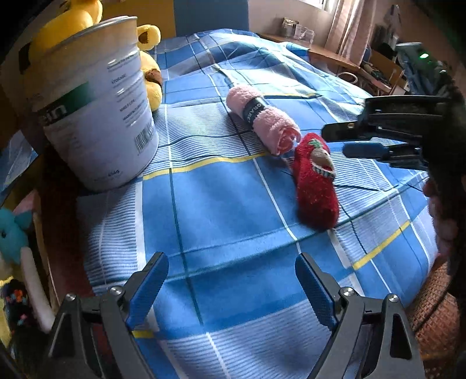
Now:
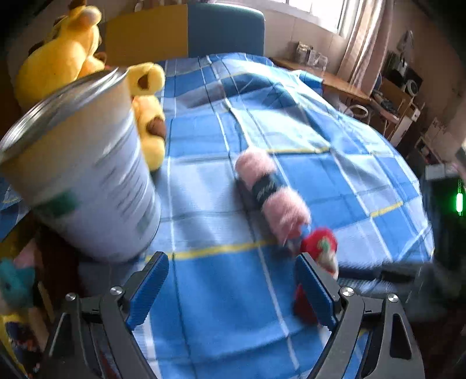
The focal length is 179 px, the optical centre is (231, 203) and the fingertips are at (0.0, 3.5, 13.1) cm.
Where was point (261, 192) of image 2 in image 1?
[251, 113]
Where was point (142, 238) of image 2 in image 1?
[141, 154]
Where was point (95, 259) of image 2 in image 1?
[94, 188]
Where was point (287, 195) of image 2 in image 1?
[273, 110]
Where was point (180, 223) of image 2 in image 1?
[176, 146]
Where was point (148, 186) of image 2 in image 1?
[147, 109]
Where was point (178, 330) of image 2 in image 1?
[174, 240]
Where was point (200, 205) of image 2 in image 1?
[196, 131]
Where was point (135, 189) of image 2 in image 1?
[137, 101]
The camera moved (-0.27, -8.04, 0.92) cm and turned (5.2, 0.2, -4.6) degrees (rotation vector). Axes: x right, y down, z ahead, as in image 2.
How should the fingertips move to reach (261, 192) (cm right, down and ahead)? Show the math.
Same point in image 1: (251, 113)
Lens distortion: too large to triangulate
Depth ≈ 20.5 cm
Right of the camera = (x - centre x) * depth / focal length = (261 - 231) * 20.5 / 179 = 3.4 cm
Down from the camera = (y - centre y) * depth / focal length = (192 - 203) * 20.5 / 179 = -1.3 cm
Offset = (right, down, depth) - fingertips = (3.4, -1.3, 20.5) - (0.0, 3.5, 13.1) = (3.4, -4.8, 7.4) cm
Is that point where the fingertips would close? no
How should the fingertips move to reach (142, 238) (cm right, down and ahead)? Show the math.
Same point in image 1: (141, 154)
Lens distortion: too large to triangulate
Depth ≈ 16.8 cm
Right of the camera ≈ -9.2 cm
Down from the camera ≈ 3.6 cm
Offset = (right, down, depth) - fingertips = (-9.2, 3.6, 16.8) - (0.0, 3.5, 13.1) = (-9.2, 0.1, 3.7) cm
Is that point where the fingertips would close? no
